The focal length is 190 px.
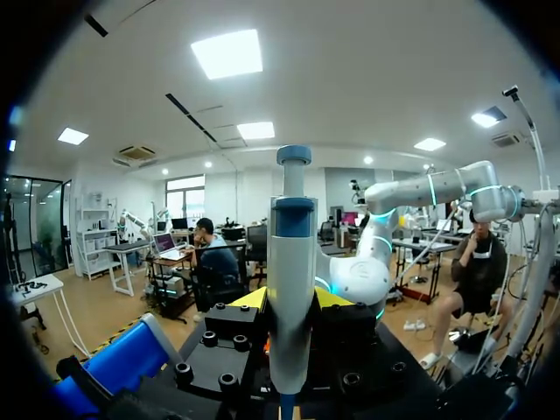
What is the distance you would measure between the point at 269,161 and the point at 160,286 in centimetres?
385.0

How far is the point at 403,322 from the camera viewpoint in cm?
147.3

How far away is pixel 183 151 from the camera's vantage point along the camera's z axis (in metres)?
3.446

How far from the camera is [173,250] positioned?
1.900m

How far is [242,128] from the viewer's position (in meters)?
2.720

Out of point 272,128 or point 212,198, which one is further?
point 212,198

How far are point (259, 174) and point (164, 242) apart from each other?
383.4cm

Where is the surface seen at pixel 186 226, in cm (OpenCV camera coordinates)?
(-321.1, 22.8, 520.3)

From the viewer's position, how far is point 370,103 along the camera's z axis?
204.2 cm

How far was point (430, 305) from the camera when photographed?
161.4cm

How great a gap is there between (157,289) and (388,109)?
12.812 feet

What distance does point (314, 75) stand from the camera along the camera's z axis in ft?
5.155

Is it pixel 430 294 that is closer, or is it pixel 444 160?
pixel 430 294

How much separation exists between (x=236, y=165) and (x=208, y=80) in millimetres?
3401

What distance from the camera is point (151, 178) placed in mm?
4623

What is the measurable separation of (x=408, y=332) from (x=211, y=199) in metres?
5.663

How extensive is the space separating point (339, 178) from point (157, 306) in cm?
548.9

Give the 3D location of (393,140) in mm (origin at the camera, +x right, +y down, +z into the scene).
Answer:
(2201, -1663, 3238)

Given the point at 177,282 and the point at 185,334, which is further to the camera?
the point at 177,282

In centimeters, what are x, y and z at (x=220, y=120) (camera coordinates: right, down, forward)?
(-106.4, -151.8, 242.7)

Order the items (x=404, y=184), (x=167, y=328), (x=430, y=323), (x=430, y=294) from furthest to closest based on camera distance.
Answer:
(x=430, y=294), (x=167, y=328), (x=430, y=323), (x=404, y=184)

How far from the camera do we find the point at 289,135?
129.79 inches

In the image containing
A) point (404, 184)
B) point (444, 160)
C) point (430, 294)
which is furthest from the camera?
point (444, 160)
